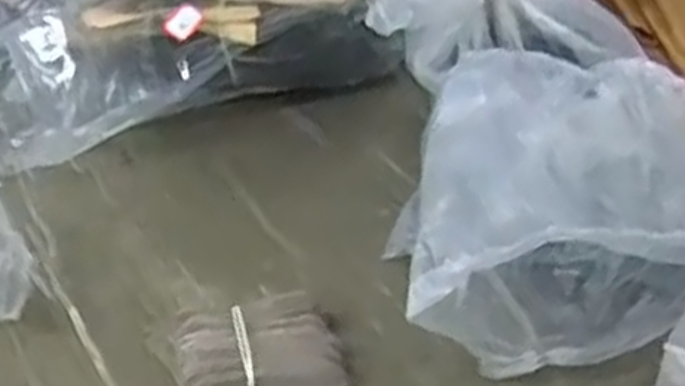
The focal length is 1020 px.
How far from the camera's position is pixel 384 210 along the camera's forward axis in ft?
2.278

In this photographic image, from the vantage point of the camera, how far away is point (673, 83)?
0.626 meters

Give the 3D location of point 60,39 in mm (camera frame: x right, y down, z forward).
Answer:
(-184, -100, 669)

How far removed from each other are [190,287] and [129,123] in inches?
5.97

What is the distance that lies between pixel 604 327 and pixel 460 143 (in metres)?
0.149

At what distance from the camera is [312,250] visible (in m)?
0.670

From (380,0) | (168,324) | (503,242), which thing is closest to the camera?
(503,242)

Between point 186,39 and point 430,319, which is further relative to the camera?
point 186,39

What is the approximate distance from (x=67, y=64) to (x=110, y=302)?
16.1 cm

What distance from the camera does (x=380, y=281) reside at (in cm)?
63.7

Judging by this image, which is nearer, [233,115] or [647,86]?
[647,86]

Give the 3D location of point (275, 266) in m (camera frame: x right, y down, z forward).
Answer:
(-0.044, 0.048, 0.660)

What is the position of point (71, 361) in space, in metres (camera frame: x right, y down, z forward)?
(-0.155, 0.097, 0.581)

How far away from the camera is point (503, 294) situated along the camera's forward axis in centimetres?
57.7

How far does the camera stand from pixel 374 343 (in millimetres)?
599

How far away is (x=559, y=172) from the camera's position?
57.5 cm

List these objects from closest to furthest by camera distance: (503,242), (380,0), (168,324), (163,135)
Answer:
1. (503,242)
2. (168,324)
3. (380,0)
4. (163,135)

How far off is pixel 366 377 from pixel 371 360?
13mm

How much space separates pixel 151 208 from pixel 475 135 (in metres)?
0.248

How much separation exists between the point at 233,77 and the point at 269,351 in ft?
0.869

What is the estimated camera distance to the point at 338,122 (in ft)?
2.635

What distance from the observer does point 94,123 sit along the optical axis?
0.701 m
